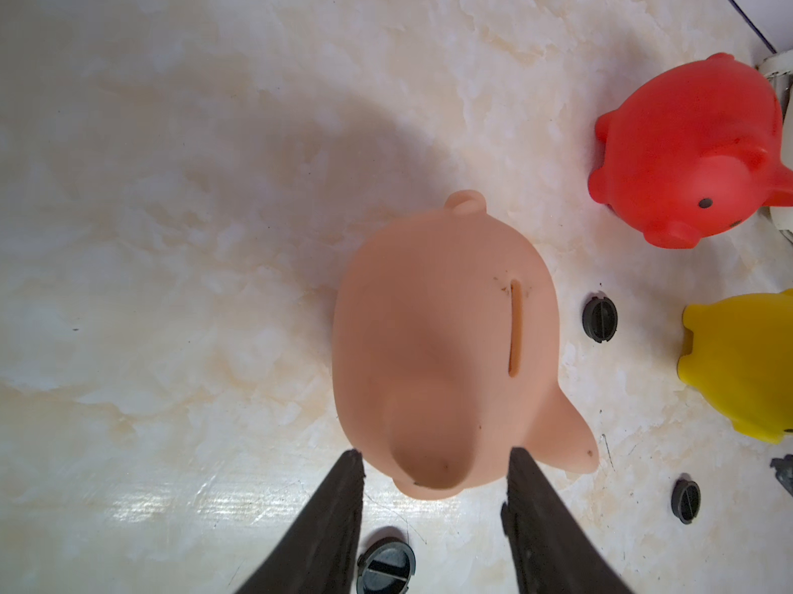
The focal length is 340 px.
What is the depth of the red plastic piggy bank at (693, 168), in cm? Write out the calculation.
Physical span ~ 10.9 cm
Endpoints: (659, 75), (717, 233)
Span in pixels = sqrt((717 - 659)**2 + (233 - 75)**2) = 168 px
Depth = focal length * physical span / span in pixels = 340 * 10.9 / 168 = 22.1 cm
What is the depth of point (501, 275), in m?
0.119
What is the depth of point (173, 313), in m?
0.158
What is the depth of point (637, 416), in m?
0.305
